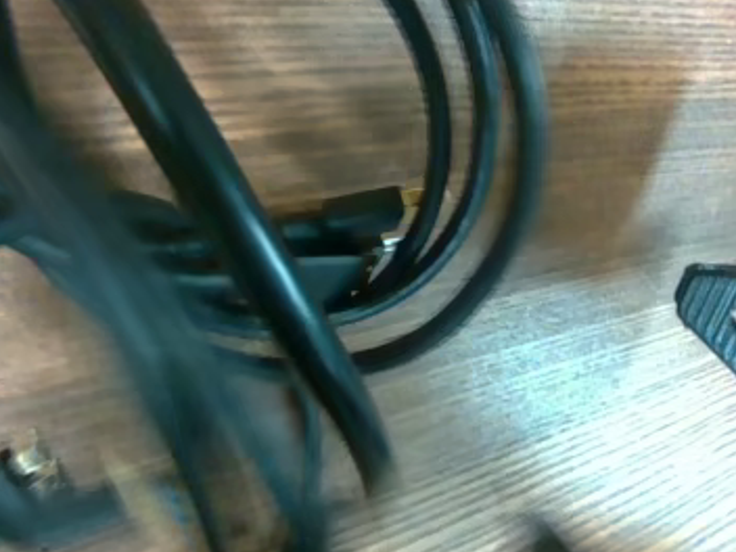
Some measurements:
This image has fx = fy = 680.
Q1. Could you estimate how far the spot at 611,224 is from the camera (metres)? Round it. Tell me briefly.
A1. Roughly 0.24 m from the viewpoint.

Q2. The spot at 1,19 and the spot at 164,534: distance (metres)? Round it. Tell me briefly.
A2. Straight line: 0.13 m.

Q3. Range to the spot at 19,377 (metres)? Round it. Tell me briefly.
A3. Somewhere near 0.16 m.

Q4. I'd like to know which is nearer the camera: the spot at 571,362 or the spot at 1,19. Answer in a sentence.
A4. The spot at 1,19 is closer to the camera.

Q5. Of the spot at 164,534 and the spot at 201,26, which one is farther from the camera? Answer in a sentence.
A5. The spot at 164,534 is deeper.

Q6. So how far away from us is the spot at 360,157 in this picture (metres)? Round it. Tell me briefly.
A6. 0.18 m, roughly.

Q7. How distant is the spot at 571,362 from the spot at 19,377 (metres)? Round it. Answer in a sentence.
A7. It's about 0.18 m.

